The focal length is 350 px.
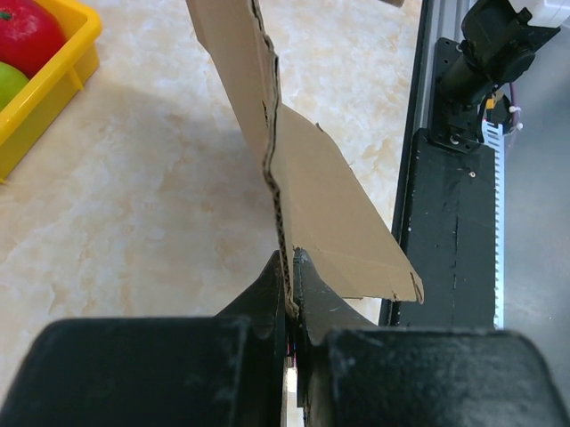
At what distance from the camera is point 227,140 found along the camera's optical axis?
40.1 cm

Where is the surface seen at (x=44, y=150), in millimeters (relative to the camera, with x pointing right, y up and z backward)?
(-250, 65, -350)

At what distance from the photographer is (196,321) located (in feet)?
0.113

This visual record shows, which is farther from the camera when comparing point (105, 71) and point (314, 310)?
point (105, 71)

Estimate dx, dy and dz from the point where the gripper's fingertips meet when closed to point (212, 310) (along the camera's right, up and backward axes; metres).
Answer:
(-0.075, -0.073, -0.185)

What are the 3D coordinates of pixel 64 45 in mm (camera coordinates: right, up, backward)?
(-213, 160, -326)

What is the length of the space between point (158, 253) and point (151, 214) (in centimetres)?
4.1

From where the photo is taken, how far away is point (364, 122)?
45.4cm

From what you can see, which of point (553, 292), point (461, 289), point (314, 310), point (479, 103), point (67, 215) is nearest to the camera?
point (314, 310)

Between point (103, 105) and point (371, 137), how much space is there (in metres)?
0.319

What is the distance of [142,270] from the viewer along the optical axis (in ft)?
1.091

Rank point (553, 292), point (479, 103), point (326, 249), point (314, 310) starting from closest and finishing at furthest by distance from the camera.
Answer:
1. point (314, 310)
2. point (326, 249)
3. point (553, 292)
4. point (479, 103)

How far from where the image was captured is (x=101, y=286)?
0.320 meters

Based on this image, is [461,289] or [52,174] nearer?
[52,174]

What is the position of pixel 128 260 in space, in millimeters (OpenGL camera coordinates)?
(-155, -44, -333)

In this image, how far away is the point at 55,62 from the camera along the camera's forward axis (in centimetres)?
31.8

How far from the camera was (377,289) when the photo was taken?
0.244 metres

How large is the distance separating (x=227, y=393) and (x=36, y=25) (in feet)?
1.379

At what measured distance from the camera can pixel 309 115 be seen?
0.438 metres

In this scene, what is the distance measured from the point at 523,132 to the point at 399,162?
0.721 ft

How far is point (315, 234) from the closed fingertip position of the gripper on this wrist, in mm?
82

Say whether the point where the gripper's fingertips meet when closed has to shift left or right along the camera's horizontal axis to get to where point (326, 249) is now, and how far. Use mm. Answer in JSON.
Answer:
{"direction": "right", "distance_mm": 23}

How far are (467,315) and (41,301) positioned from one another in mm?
426

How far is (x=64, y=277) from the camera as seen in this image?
315 millimetres

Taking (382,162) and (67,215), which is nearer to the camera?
(67,215)

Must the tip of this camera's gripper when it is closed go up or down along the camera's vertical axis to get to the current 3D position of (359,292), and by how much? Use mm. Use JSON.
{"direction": "down", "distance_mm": 32}

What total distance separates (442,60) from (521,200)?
23.1 cm
